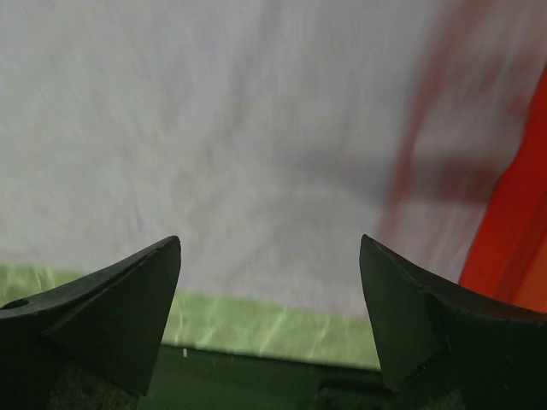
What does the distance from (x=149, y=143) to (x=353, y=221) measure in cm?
14.3

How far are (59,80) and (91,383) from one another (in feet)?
0.659

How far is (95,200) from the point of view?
0.242 m

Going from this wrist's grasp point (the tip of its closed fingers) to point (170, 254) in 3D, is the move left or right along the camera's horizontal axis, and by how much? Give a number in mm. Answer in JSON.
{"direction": "left", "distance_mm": 39}

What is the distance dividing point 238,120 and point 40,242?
19.4cm

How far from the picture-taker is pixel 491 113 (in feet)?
0.606

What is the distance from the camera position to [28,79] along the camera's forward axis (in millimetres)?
212

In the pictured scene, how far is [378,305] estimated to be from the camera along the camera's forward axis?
11.8 centimetres

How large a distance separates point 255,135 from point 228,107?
23 millimetres

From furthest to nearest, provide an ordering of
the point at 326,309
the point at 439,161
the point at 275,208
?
1. the point at 326,309
2. the point at 275,208
3. the point at 439,161

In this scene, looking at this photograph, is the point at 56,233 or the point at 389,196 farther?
the point at 56,233

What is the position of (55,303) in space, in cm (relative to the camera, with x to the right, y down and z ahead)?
(-5.0, 2.2, 7.5)

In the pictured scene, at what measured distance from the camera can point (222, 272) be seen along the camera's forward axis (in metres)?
0.253

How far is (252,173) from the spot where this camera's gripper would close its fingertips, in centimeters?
7.9

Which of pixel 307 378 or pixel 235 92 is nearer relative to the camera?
pixel 235 92

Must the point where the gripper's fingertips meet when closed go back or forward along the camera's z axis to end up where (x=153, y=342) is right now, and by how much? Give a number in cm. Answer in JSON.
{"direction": "back", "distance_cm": 3.2}

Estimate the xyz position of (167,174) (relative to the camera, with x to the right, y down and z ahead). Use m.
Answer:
(-0.076, -0.019, 0.226)

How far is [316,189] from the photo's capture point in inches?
8.53

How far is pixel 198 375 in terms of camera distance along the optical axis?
303mm

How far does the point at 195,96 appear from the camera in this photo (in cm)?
20.3

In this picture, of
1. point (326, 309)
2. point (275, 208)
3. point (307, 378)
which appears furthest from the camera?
point (307, 378)

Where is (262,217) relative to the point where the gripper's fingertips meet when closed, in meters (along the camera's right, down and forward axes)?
(-0.007, -0.009, 0.080)

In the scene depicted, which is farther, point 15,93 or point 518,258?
point 15,93

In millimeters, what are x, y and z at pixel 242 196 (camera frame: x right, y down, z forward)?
(-25, -5, 225)

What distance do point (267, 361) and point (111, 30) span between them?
0.878ft

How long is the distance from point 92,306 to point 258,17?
16.5cm

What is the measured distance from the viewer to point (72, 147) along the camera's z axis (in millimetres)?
228
